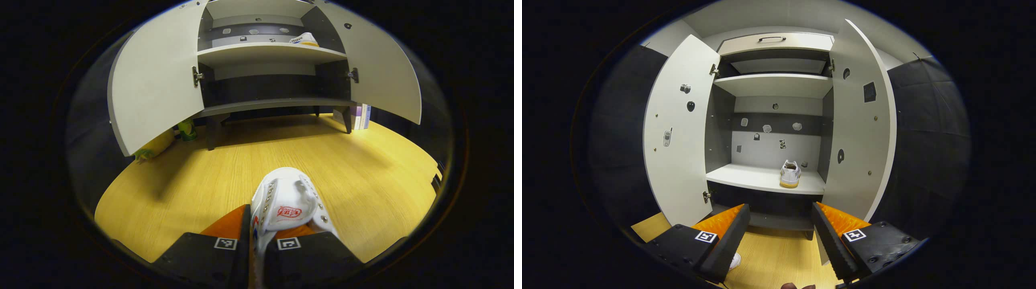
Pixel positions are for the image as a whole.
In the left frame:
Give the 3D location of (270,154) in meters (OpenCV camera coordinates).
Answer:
(0.037, 0.024, 0.325)

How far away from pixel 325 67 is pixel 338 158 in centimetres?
43.3

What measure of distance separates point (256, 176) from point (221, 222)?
16.0 centimetres

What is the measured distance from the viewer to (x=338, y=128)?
1.362ft

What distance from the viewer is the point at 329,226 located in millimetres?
88

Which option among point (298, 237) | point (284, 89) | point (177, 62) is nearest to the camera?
point (298, 237)

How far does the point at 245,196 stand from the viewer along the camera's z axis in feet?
0.679

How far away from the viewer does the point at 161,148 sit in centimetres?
38.0

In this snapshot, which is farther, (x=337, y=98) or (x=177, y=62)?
(x=337, y=98)

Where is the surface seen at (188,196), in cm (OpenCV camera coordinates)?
(-13.2, 11.4, 21.0)

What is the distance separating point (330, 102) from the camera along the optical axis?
29.8 cm

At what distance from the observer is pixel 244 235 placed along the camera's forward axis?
0.079 m

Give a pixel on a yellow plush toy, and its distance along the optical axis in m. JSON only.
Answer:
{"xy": [154, 146], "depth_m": 0.350}

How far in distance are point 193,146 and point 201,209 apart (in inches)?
11.76

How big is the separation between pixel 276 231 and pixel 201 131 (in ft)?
1.845

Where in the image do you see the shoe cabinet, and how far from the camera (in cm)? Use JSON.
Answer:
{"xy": [264, 52], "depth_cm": 29.9}

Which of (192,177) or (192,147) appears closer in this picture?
(192,177)

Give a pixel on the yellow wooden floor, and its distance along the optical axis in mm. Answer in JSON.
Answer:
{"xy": [200, 176], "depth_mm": 267}

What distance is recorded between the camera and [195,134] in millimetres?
471

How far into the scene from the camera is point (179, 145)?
0.438 meters
